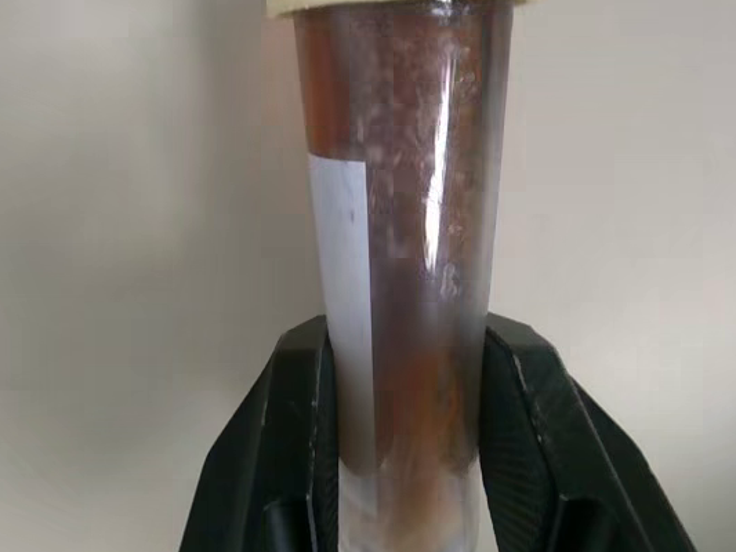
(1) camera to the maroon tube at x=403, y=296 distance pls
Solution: It's roughly 7.0 centimeters from the lens.
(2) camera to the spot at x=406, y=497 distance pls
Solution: It's roughly 8.4 centimeters from the lens.
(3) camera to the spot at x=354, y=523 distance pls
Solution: It's roughly 9.2 centimeters from the lens.
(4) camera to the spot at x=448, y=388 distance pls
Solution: It's roughly 7.6 centimeters from the lens.
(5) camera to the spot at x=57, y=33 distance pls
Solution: It's roughly 8.6 centimeters from the lens.
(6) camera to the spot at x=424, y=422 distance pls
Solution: It's roughly 7.7 centimeters from the lens.
